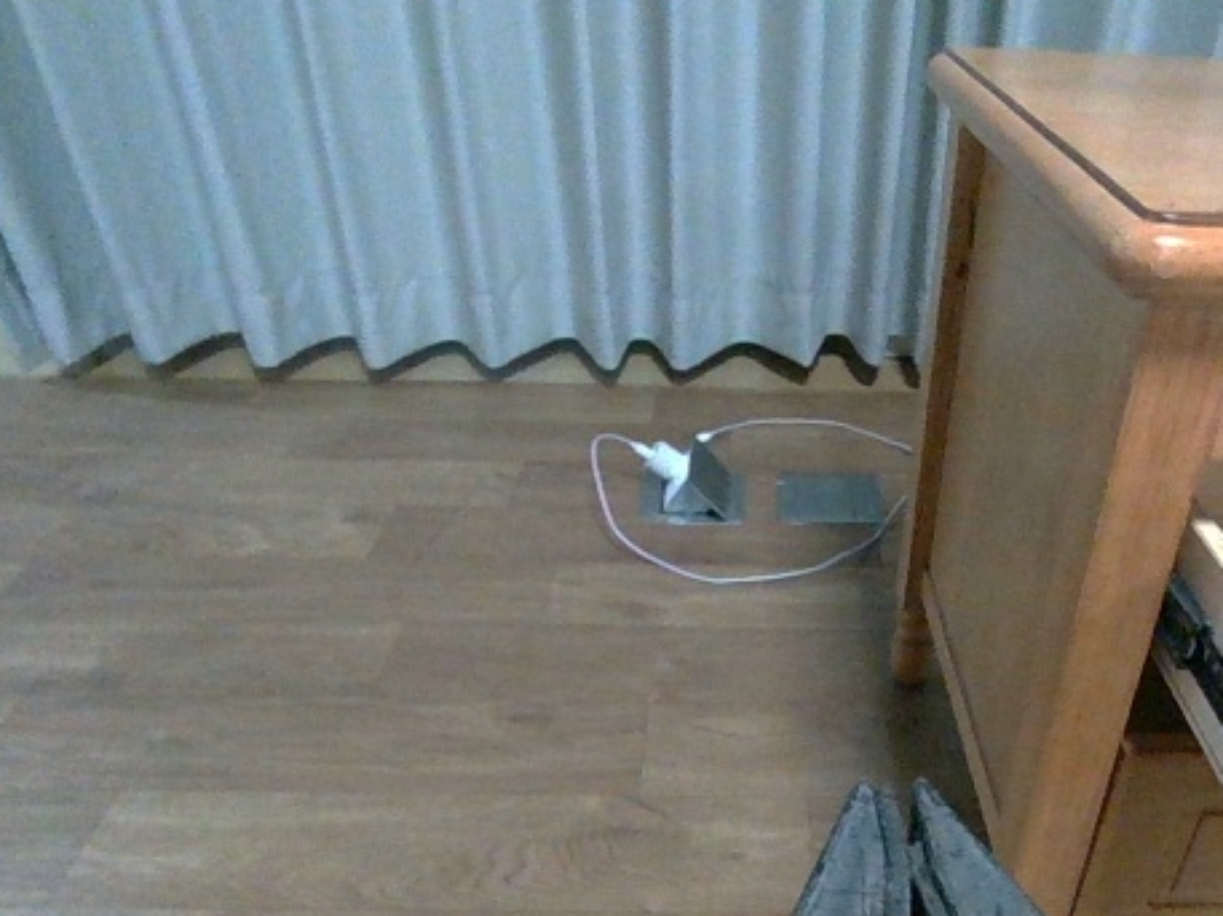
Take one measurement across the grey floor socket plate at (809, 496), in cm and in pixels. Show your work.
Actual size ≈ 11.9 cm
Edges: (780, 499), (881, 499)
Size in the image = 881 - 780 = 101 px
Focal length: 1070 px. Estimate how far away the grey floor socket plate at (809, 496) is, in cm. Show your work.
Depth = focal length · actual size / size in the image = 1070 · 11.9 / 101 = 126.1 cm
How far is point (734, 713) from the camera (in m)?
0.936
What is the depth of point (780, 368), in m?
1.557
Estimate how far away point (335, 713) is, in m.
0.920
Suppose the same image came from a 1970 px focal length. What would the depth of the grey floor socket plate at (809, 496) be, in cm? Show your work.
Depth = focal length · actual size / size in the image = 1970 · 11.9 / 101 = 232.1 cm
